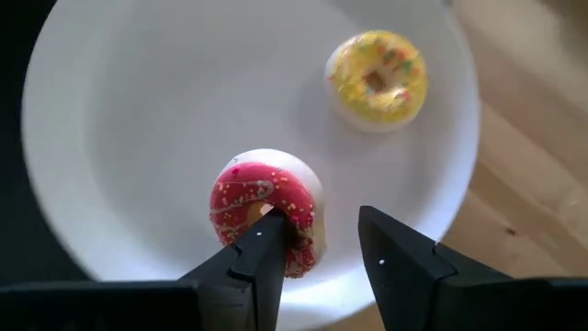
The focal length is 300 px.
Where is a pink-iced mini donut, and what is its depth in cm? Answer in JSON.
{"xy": [257, 199], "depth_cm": 9.8}
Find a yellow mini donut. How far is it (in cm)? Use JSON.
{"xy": [377, 78], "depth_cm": 14.1}
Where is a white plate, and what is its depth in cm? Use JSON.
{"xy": [109, 138], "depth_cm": 14.1}
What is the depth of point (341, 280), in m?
0.127
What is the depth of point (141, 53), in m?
0.148
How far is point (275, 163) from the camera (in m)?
0.099
